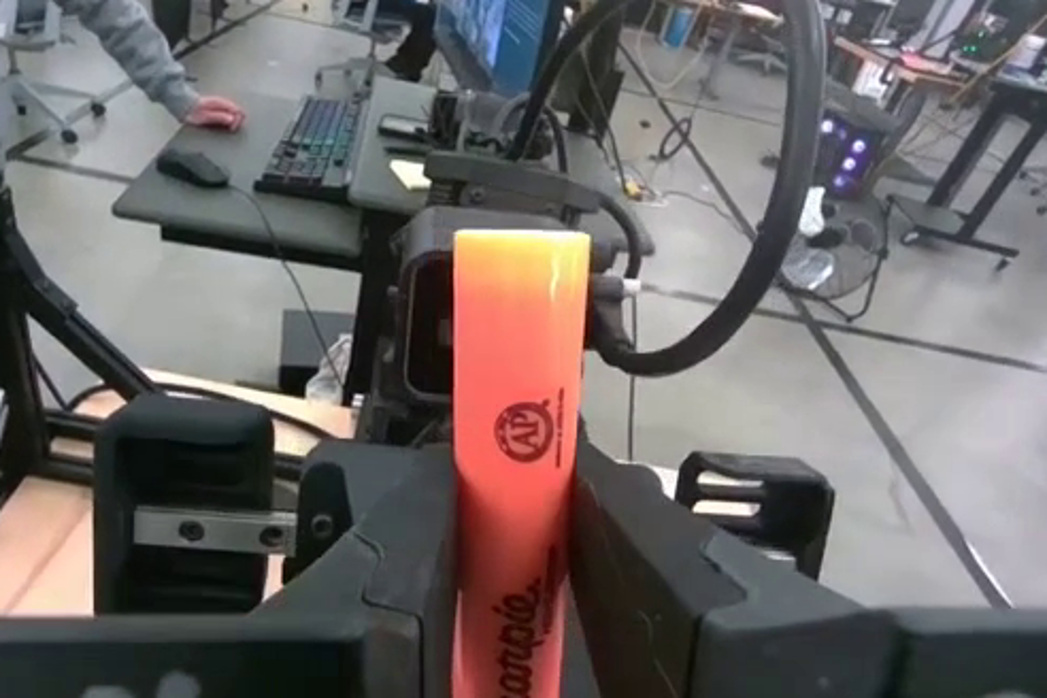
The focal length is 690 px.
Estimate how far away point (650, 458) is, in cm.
217.0
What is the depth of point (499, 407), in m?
0.09
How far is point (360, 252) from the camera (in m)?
1.01
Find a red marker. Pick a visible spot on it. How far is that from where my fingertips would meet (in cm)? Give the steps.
Where the fingertips would meet: at (508, 466), depth ≈ 10.9 cm
Red marker: at (518, 267), depth ≈ 8.6 cm
Ahead = object depth - fingertip depth = 8.6 - 10.9 = -2.3 cm
Right of the fingertips ≈ -0.1 cm
Down from the fingertips ≈ -2.9 cm
Straight-line distance = sqrt(ahead^2 + right^2 + down^2) = sqrt((-2.3)^2 + (-0.1)^2 + (-2.9)^2) = 3.7 cm
